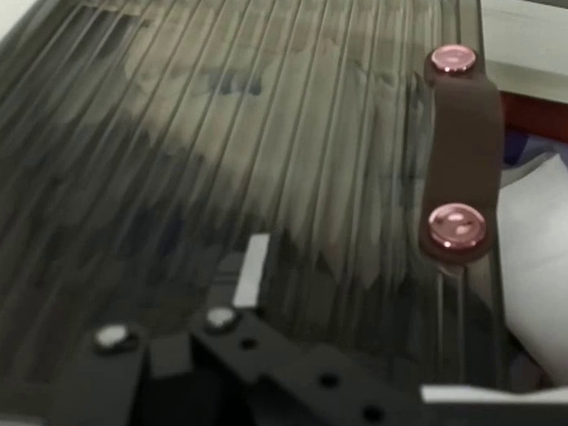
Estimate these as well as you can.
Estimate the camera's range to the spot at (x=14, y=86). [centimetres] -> 26.7 cm
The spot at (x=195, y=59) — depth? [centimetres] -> 28.9 cm
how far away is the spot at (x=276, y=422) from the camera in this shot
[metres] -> 0.097 m
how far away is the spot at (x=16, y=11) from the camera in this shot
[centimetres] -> 28.7 cm
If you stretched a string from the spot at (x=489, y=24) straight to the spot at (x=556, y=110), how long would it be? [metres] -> 0.058 m
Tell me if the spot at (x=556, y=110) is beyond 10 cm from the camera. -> Yes
